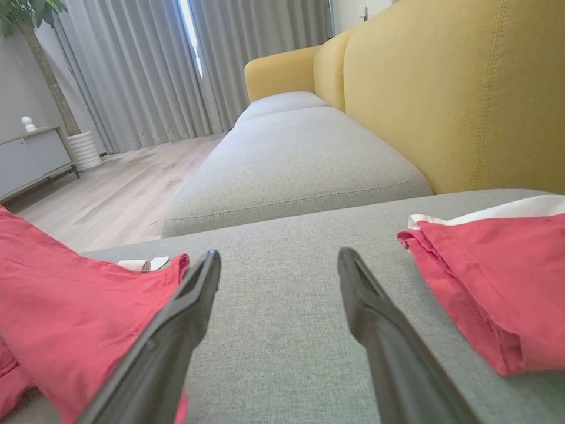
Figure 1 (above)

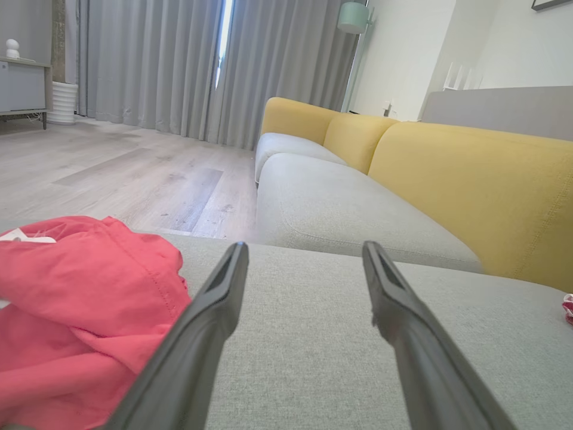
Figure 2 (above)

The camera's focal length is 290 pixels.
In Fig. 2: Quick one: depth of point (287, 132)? The depth is 283.1 cm.
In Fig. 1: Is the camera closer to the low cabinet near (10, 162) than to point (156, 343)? No
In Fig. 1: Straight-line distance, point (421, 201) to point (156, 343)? approx 38.2 cm
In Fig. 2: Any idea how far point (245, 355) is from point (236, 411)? The distance is about 4.9 cm.
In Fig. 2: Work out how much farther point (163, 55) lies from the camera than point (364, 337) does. Point (163, 55) sits 297.4 cm further back.
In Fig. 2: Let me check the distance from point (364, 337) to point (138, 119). Around 381.7 cm.
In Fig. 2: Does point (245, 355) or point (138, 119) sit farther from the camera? My answer is point (138, 119).
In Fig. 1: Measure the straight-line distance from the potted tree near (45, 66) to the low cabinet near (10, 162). Just about 123.8 cm.
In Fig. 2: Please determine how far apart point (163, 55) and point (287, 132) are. ~168.8 cm
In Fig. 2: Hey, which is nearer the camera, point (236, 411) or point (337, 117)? Point (236, 411), it seems.
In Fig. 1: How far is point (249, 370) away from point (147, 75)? It comes to 386.3 cm.
